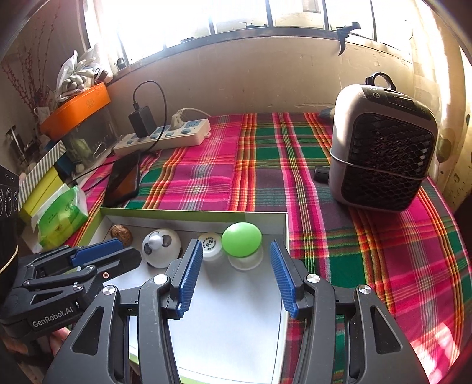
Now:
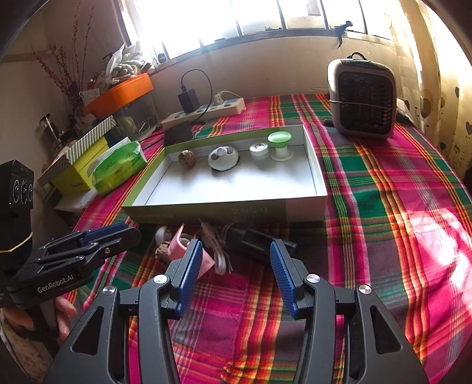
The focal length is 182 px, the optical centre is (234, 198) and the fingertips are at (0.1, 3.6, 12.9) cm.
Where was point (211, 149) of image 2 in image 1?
[148, 226]
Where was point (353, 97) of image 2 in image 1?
[370, 156]
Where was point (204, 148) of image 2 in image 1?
[142, 220]
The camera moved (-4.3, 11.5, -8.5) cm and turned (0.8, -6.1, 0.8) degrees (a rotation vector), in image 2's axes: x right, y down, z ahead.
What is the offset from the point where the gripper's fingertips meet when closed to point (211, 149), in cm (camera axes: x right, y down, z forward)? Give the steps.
Same point in image 1: (148, 226)
Lens distortion: small
Without the rotation = (148, 226) rotated by (-0.8, 6.1, -0.8) degrees = (171, 228)
Shift in y = 228 - 149 = 79 px
Pixels from centre = 228 - 198 = 30 px
Depth = (focal length * move down - pixels from centre * move ahead) / shift = (182 * 11.5 - 30 * (-8.5)) / 79 = (2093 - (-255)) / 79 = 2348 / 79 = 29.7 cm
Right of the camera ≈ -4.0 cm
Down from the camera ≈ -8.2 cm
Offset = (right, down, depth) - fingertips = (-4.0, -8.2, 29.7) - (0.1, 3.6, 12.9) = (-4.1, -11.8, 16.8) cm
Would closing now pinch that exact spot? no
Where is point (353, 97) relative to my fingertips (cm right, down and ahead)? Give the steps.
Same point in image 1: (370, 156)
Lens distortion: too large to triangulate
Depth ≈ 19.7 cm
Right of the camera ≈ 17.8 cm
Down from the camera ≈ -15.1 cm
Offset = (right, down, depth) - fingertips = (17.8, -15.1, 19.7) - (0.1, 3.6, 12.9) = (17.7, -18.7, 6.8) cm
Would closing now pinch that exact spot? no
